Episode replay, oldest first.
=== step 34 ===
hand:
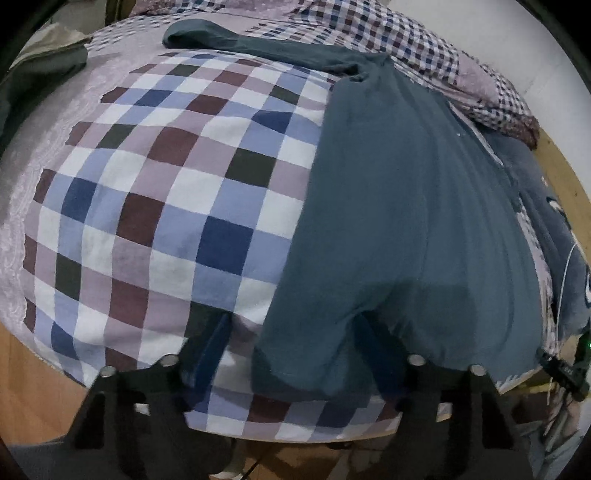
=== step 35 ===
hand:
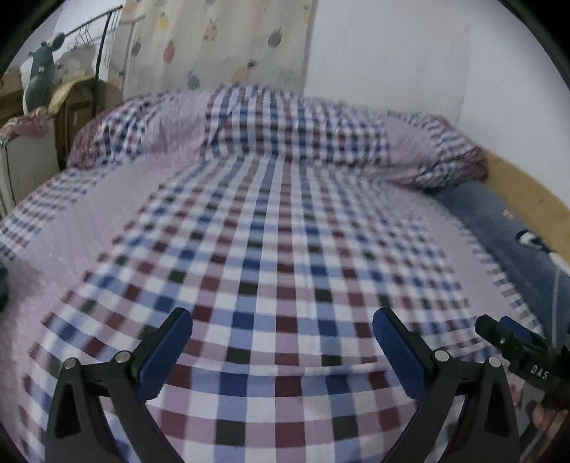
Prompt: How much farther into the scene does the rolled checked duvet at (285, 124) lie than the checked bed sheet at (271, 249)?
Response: 28.6 centimeters

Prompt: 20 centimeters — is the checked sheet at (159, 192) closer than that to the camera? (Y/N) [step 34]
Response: Y

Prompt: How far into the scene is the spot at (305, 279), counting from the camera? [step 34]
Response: 10.4 centimeters

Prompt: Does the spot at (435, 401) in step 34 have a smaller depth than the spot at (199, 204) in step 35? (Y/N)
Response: Y

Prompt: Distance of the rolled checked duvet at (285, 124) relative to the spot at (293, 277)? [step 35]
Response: 55.6 centimeters

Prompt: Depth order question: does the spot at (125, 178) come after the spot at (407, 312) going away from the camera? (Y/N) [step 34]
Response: N

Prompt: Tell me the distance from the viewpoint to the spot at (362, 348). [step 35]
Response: 23.7 centimeters

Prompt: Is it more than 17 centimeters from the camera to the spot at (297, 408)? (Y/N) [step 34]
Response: N

